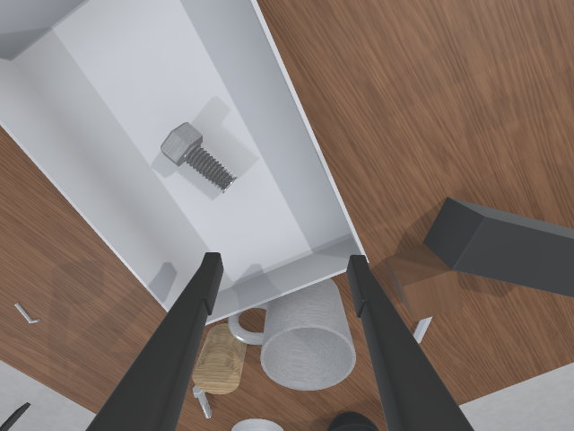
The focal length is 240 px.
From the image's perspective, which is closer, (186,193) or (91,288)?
(186,193)

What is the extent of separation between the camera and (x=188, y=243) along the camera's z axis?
255 millimetres

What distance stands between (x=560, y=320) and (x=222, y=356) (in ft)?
1.329

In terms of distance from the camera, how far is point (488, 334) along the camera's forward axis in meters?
0.302

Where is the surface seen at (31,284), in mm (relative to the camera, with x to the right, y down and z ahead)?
(-303, 81, 283)

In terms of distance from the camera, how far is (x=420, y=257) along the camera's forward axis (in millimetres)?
240

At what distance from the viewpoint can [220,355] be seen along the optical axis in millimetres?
262

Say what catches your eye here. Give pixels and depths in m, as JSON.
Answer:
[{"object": "hex key", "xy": [25, 313], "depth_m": 0.299}, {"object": "mug", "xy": [303, 347], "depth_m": 0.271}, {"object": "bolt", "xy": [192, 153], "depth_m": 0.195}, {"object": "cube", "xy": [424, 283], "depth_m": 0.216}, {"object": "block", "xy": [504, 246], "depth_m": 0.196}, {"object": "tray", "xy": [118, 113], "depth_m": 0.206}]

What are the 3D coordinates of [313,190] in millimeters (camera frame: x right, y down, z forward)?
(25, -24, 230)

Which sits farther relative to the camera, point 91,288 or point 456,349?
point 456,349

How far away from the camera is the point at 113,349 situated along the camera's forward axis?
0.324 meters

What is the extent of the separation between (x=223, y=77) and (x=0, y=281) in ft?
1.168

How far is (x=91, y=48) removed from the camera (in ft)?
0.616

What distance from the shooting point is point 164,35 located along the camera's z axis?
184 millimetres

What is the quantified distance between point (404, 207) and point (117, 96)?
0.278m

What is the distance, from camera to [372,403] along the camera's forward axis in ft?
1.183

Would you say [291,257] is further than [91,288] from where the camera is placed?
No

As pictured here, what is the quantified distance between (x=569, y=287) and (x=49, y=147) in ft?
1.492
